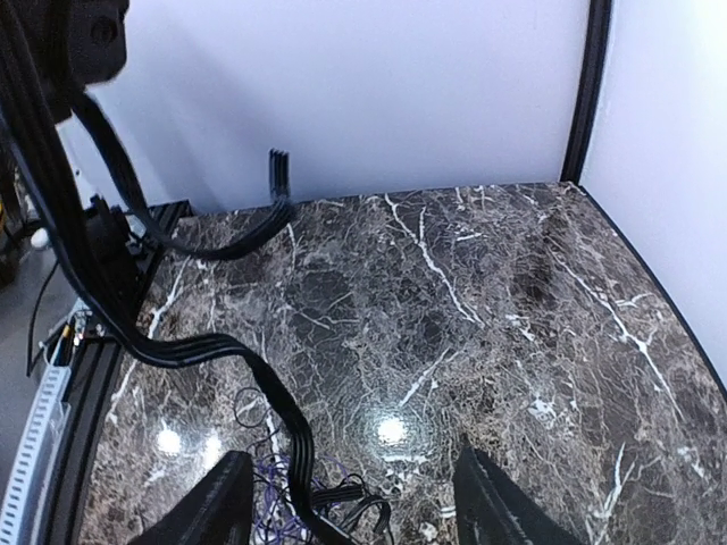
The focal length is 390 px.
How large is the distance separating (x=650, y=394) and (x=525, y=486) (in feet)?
0.594

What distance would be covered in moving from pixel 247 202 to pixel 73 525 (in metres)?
0.561

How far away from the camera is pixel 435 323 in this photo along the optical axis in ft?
1.384

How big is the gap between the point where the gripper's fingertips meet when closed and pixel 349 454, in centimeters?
25.3

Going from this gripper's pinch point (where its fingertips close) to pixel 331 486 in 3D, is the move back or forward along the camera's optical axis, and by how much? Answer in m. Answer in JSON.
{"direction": "forward", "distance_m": 0.207}

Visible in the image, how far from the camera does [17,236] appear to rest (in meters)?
0.649

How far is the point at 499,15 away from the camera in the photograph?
47.2cm

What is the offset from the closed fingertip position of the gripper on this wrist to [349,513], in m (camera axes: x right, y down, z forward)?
(-0.003, 0.147, 0.188)

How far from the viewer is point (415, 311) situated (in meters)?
0.436

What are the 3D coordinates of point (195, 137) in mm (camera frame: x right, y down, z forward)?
(-256, -222, 576)

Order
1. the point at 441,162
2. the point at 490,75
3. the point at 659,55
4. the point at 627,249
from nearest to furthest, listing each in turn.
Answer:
1. the point at 659,55
2. the point at 627,249
3. the point at 490,75
4. the point at 441,162

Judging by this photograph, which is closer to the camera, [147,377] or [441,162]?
[147,377]

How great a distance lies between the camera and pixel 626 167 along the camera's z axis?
0.498 m

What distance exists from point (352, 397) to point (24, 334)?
1.659ft

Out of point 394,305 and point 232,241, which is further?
point 232,241

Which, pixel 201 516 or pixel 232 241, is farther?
pixel 232 241

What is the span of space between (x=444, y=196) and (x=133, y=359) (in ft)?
1.653

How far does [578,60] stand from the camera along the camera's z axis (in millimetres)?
517

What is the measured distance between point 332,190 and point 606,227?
46.1 cm

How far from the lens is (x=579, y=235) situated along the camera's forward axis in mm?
509

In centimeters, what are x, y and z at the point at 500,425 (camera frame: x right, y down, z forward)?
(13.7, 14.1, 32.7)

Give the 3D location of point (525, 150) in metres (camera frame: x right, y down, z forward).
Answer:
(0.312, -0.223, 0.634)

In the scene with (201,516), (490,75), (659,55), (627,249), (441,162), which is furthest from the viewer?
(441,162)

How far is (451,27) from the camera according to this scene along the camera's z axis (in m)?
0.488

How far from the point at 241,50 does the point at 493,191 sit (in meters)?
0.453

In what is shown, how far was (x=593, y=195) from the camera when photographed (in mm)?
611

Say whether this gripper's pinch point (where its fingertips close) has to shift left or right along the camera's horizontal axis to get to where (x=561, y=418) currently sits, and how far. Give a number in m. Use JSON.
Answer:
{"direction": "right", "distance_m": 0.201}
